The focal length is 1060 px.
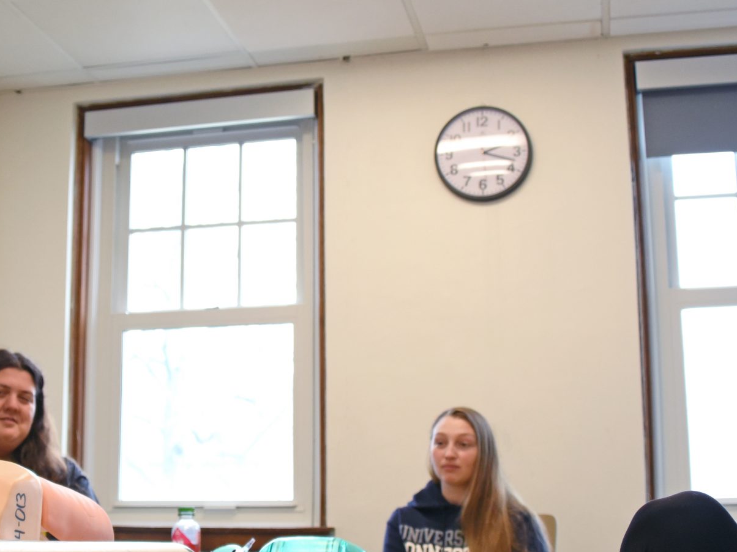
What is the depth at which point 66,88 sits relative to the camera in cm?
450

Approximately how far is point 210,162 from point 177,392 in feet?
3.28

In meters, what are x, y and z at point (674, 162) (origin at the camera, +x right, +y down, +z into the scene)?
(1.17, -0.44, 4.27)

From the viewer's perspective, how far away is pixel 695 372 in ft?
13.4

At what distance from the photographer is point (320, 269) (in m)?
4.25

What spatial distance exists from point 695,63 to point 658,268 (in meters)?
0.78

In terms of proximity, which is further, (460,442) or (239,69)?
(239,69)

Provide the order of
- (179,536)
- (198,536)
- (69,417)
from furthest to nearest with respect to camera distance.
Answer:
(69,417) > (198,536) > (179,536)

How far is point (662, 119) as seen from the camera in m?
4.21

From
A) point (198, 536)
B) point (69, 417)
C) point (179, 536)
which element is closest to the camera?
point (179, 536)

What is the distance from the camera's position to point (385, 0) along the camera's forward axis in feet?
12.6

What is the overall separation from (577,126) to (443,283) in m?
0.78

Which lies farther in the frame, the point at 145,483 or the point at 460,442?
the point at 145,483

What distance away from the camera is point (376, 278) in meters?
4.18

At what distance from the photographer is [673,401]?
407cm

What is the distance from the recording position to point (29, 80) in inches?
174

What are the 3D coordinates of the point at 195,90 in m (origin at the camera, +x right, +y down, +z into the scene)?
(-0.73, -0.78, 4.44)

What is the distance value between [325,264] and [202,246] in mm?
585

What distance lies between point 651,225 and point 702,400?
26.9 inches

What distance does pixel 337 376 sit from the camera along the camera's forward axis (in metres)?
4.13

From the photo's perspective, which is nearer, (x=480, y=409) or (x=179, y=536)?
(x=179, y=536)

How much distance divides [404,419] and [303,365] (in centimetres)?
49

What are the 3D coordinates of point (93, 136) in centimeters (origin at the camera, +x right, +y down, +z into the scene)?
(-118, -60, 447)
